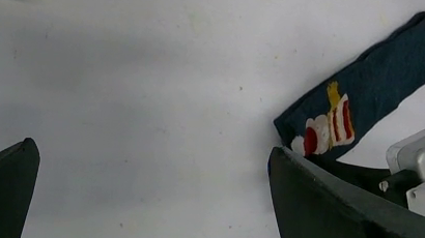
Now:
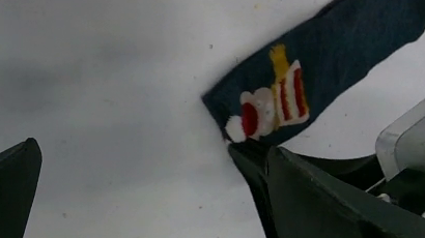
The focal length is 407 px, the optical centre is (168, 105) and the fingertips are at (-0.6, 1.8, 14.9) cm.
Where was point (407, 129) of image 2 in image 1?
[408, 144]
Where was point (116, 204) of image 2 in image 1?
[162, 218]
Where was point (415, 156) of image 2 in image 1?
[410, 161]
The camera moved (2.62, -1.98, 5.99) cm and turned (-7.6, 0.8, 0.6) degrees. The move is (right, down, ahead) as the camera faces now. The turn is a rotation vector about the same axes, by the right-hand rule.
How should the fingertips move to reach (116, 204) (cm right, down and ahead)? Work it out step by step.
Same point in image 1: (162, 218)
Lens distortion: small
With the camera's turn undone = (162, 218) rotated by (7.6, -0.8, -0.6) degrees = (157, 162)
Disparity in y = 162 − 204 = -42 px
Pixels from centre = 162 − 105 = 57 px
Depth = (focal length × move down − pixels from centre × move ahead) ÷ disparity = (407 × (-1.98) − 57 × 5.99) ÷ (-42) = (-805.86 − 341.43) ÷ (-42) = -1147.29 ÷ (-42) = 27.3 cm
Right of the camera = (x − centre x) × depth ÷ focal length = (116 − 168) × 27.3 ÷ 407 = -3.5 cm
Down from the camera = (y − centre y) × depth ÷ focal length = (204 − 105) × 27.3 ÷ 407 = 6.6 cm
From the fingertips = (right, down, depth) − fingertips = (-3.5, 6.6, 27.3) − (-0.6, 1.8, 14.9) = (-2.9, 4.8, 12.4) cm
Between the fingers? no
